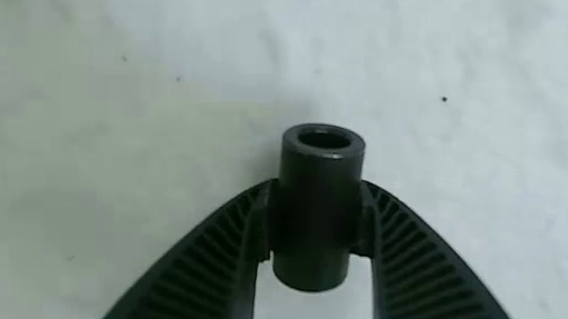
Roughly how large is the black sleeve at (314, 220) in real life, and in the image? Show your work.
Physical size: about 4.1 cm
Edges: (311, 291), (320, 124)
Apparent size = sqrt((320 - 311)^2 + (291 - 124)^2) = 167 px
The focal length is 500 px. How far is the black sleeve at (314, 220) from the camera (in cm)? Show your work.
Distance = focal length * physical size / apparent size = 500 * 4.1 / 167 = 12.3 cm
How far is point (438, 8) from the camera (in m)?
0.123
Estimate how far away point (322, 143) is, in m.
0.123
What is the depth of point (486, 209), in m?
0.133
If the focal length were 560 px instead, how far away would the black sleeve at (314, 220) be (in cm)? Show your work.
Distance = focal length * physical size / apparent size = 560 * 4.1 / 167 = 13.7 cm
